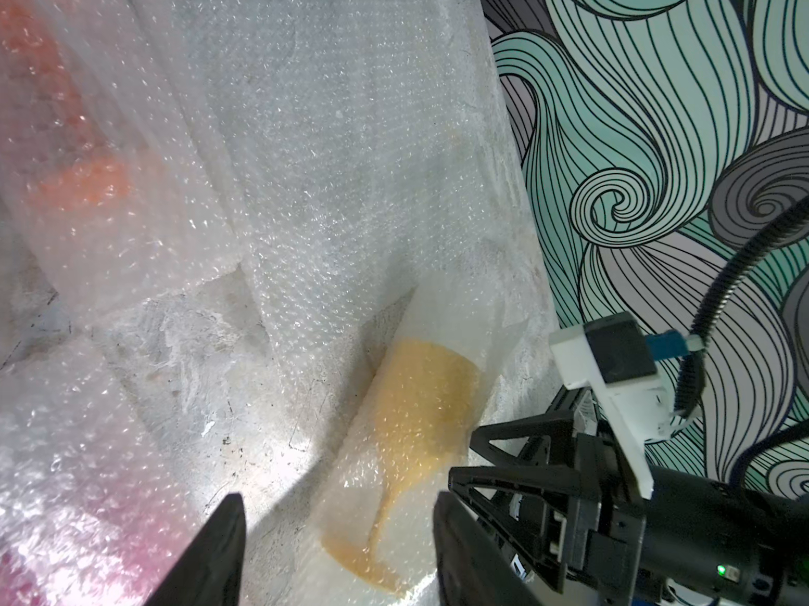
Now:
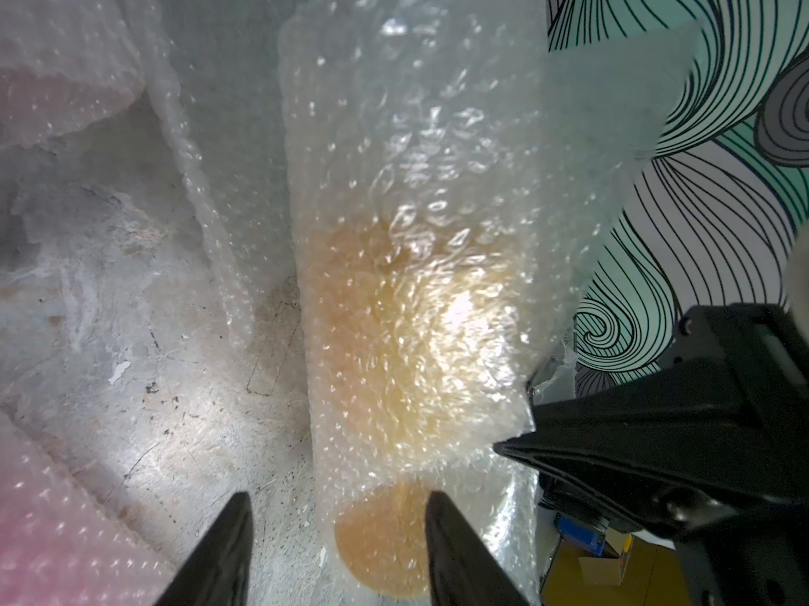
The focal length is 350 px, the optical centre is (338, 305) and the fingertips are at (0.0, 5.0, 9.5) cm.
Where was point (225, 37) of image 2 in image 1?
[280, 218]
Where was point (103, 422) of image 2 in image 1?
[195, 463]
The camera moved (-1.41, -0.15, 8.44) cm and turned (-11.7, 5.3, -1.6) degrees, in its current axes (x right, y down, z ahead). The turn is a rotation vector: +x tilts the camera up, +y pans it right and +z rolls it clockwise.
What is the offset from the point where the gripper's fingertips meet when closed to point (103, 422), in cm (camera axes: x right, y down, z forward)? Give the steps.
In image 1: (195, 463)
Lens distortion: small
Corrected for the turn = (195, 463) rotated by (11.7, -5.3, 1.6) degrees = (163, 384)
Disparity in x = 163 - 103 = 60 px
Pixels from centre = 163 - 338 = -175 px
Depth = (focal length * move right - pixels from centre * move ahead) / disparity = (350 * (-1.41) - (-175) * 8.44) / 60 = (-493.5 - (-1477)) / 60 = 983.5 / 60 = 16.4 cm
Right of the camera ≈ -11.0 cm
Down from the camera ≈ 5.1 cm
Offset = (right, down, depth) - fingertips = (-11.0, 5.1, 16.4) - (0.0, 5.0, 9.5) = (-11.0, 0.1, 6.9) cm
Between the fingers? no
